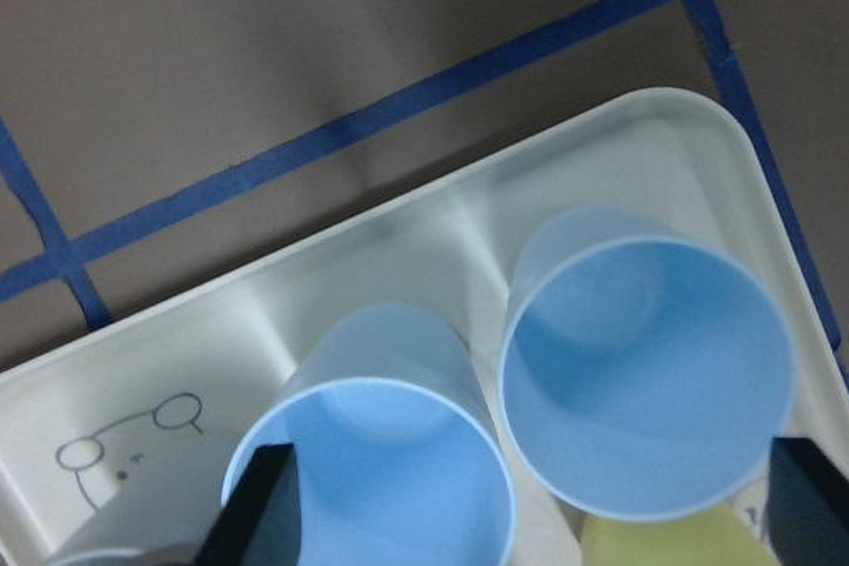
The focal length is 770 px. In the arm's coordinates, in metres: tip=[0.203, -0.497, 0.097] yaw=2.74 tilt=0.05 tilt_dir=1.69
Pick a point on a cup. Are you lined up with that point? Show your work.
Cup: pixel (648, 360)
Going straight down, the gripper lands at: (498, 289)
Gap right in the picture ≈ 0.049 m
Gap up in the picture ≈ -0.019 m
Picture right, in the arm's axes = (cos(yaw), sin(yaw)) = (cos(2.74), sin(2.74)) = (-0.920, 0.391)
Picture up, in the arm's axes = (-sin(yaw), cos(yaw)) = (-0.391, -0.920)
Move = gap right × picture right + gap up × picture up = 0.049 × (-0.920, 0.391) + (-0.019) × (-0.391, -0.920) = (-0.038, 0.037) m
Goal = tip + move = (0.203, -0.497) + (-0.038, 0.037) = (0.165, -0.460) m
Length of the move = √((-0.038)² + 0.037²) = 0.053 m
Lined up (within 0.02 m)? 0.053 ≥ 0.02, so no
